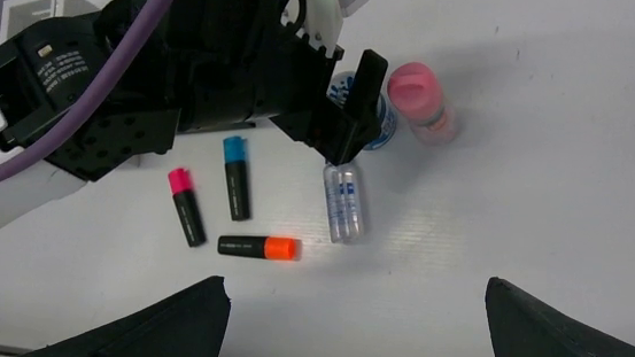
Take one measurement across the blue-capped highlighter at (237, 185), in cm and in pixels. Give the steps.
Physical span ≈ 10.5 cm
Opposite edges: (233, 136), (240, 220)
Span in pixels = √((240 - 233)² + (220 - 136)²) = 84 px
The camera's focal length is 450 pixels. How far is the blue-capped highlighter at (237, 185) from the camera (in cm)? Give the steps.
Distance = focal length · physical span / span in pixels = 450 · 10.5 / 84 = 56.2 cm
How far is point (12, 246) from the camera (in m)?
0.704
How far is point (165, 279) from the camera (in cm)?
59.5
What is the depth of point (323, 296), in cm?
51.6
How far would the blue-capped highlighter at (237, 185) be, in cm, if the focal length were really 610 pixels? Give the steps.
Distance = focal length · physical span / span in pixels = 610 · 10.5 / 84 = 76.2 cm
